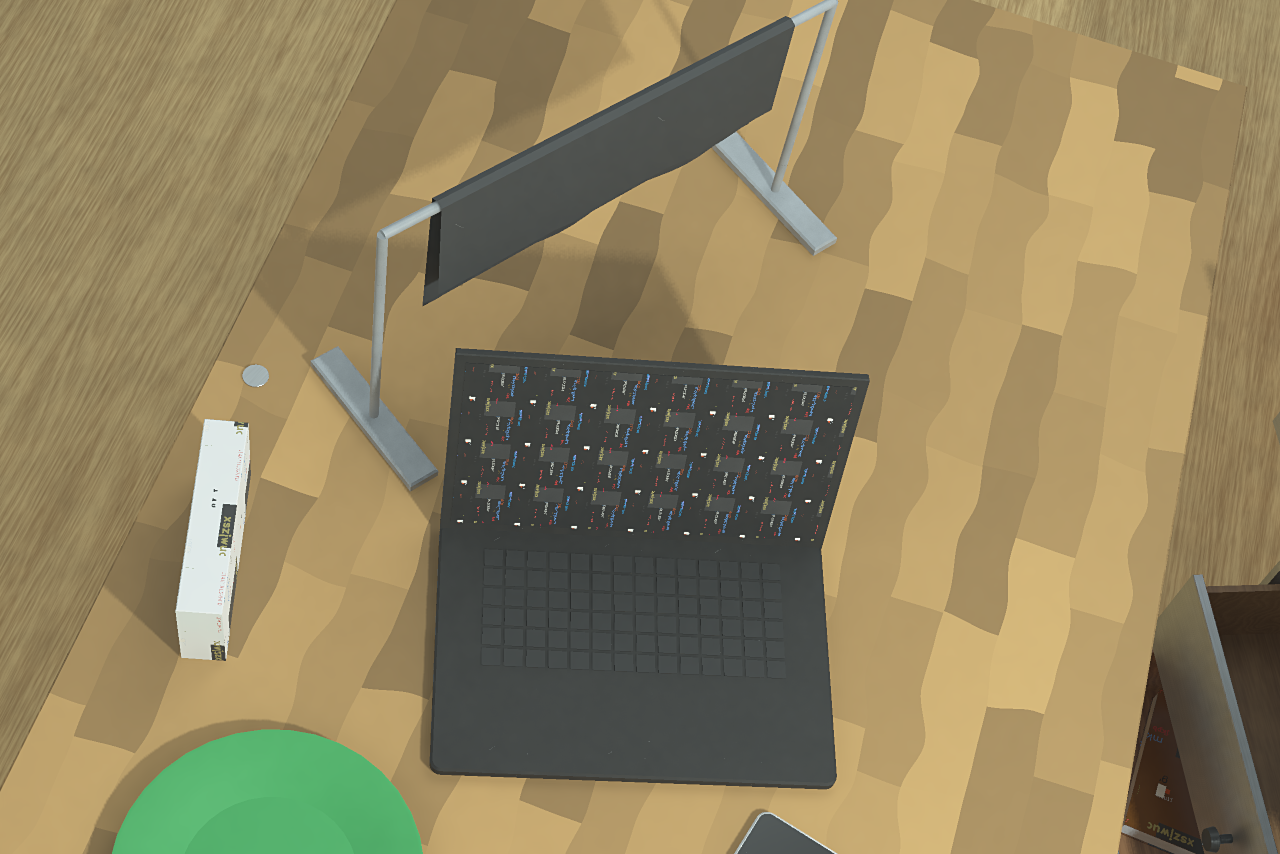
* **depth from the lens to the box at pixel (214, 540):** 1.67 metres
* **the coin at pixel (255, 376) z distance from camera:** 1.86 metres
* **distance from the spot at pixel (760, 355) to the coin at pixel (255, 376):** 0.48 metres
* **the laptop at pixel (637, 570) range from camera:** 1.80 metres
